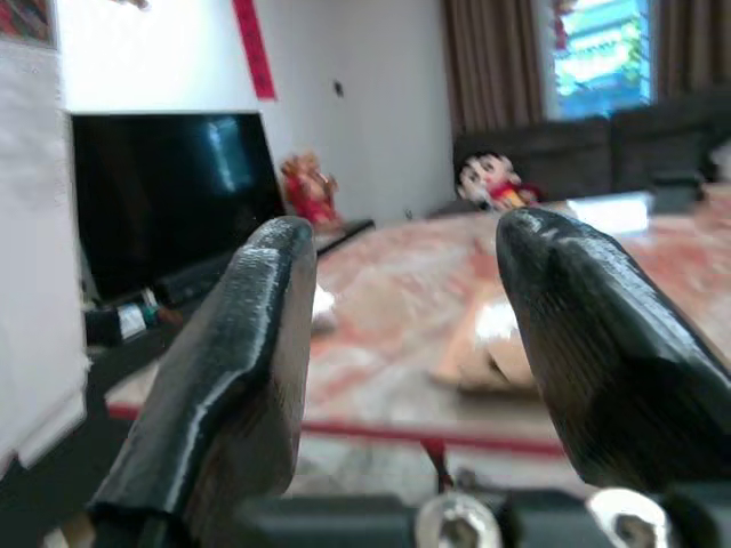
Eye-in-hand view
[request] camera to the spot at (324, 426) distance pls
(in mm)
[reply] 399 mm.
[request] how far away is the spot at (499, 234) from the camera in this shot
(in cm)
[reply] 9.6 cm.
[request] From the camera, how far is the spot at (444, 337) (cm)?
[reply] 50.7 cm.
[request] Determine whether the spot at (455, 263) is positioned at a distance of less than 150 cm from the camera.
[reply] Yes.
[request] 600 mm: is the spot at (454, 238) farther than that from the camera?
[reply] Yes.
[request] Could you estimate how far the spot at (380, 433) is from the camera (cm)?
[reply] 37.0 cm.
